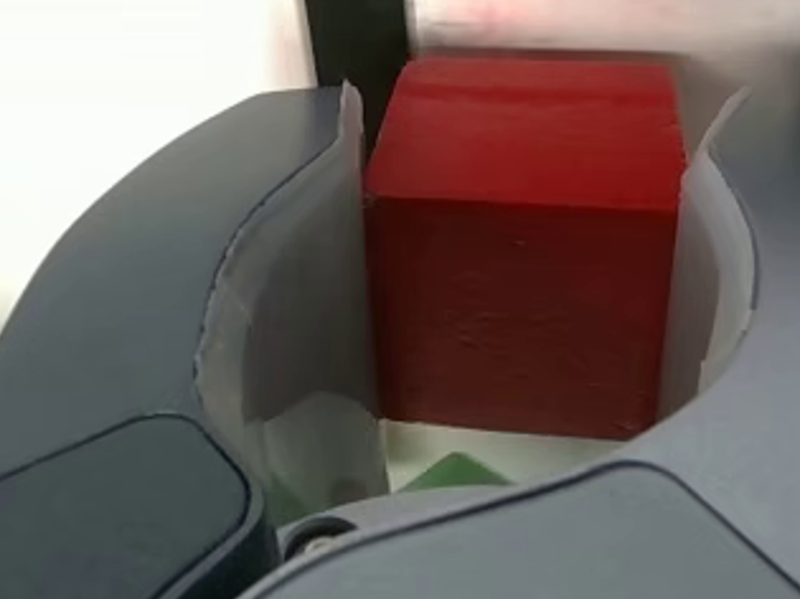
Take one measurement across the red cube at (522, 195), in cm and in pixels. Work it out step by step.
True size: about 5.7 cm
Edge pixels: (501, 431), (535, 54)
Apparent size = sqrt((535 - 501)^2 + (431 - 54)^2) = 379 px
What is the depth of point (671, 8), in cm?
15.1
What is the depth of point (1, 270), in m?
0.214
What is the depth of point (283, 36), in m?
0.167
